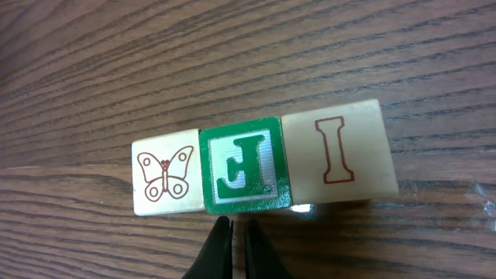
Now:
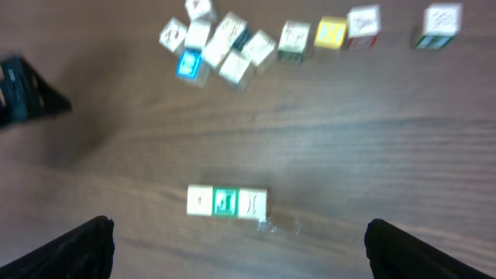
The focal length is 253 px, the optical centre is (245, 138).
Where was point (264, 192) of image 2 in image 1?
[364, 105]
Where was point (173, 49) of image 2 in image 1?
out of view
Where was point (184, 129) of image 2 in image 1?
[125, 38]
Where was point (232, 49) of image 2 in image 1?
out of view
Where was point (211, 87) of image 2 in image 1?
out of view
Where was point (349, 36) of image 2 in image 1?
out of view
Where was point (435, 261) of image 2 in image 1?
on the gripper
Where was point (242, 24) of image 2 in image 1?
out of view
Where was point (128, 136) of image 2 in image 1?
[25, 86]
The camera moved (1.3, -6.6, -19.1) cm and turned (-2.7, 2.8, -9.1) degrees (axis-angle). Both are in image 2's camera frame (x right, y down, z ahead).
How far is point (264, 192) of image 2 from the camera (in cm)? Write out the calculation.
Match in image 1: (364, 105)
Lens distortion: small
With the camera's turn undone = (364, 105) rotated by (2.7, -2.8, 9.1) degrees = (354, 112)
Parallax in x = 354 - 264 = 90 px
Pixels from centre = 354 - 245 = 109 px
Depth = (focal length * move right - pixels from centre * move ahead) / parallax = (253 * 1.3 - 109 * (-19.1)) / 90 = (328.9 - (-2081.9)) / 90 = 2410.8 / 90 = 26.8 cm
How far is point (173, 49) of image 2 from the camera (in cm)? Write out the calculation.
Match in image 1: out of view, so can't triangulate
Depth: about 32.6 cm
